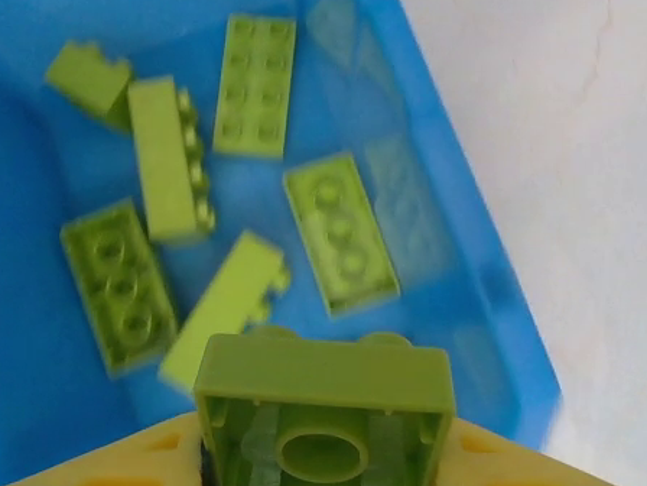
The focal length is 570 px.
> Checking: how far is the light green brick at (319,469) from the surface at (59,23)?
About 0.225 meters
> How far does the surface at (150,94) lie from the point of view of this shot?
About 0.232 meters
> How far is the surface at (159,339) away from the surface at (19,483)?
About 0.164 meters
